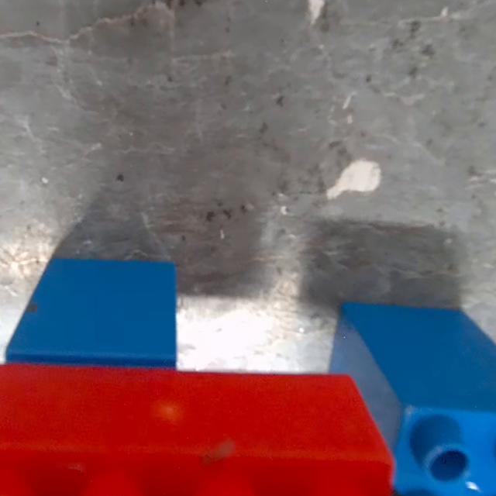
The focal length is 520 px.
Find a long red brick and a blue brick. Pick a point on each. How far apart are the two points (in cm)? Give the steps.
Long red brick: at (171, 451), depth: about 7.5 cm
Blue brick: at (98, 313), depth: about 10.9 cm
Difference across the image: about 1.9 cm
Depth difference = 10.9 - 7.5 = 3.4 cm
Total distance = sqrt(difference across the image^2 + depth difference^2) = sqrt(1.9^2 + 3.4^2) = 3.9 cm
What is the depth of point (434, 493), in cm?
10.0
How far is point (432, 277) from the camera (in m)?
0.131
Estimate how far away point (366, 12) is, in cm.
11.3
